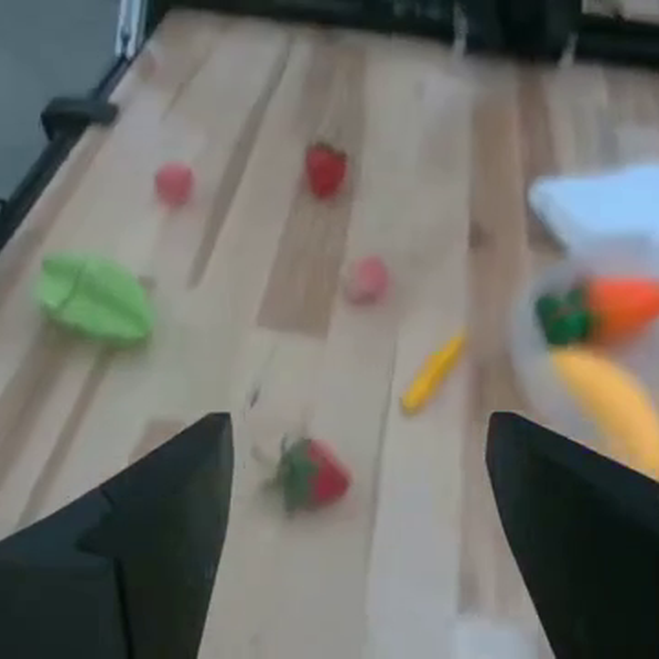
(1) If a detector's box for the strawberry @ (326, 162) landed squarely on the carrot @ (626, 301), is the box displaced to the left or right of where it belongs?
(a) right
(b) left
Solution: a
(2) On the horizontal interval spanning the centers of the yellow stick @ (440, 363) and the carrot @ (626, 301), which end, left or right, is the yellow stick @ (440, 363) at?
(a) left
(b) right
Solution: a
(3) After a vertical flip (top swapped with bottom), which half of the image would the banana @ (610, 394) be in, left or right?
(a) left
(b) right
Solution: b
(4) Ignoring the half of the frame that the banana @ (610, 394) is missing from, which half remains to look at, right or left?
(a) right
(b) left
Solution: a
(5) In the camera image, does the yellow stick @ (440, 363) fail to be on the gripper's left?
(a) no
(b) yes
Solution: b
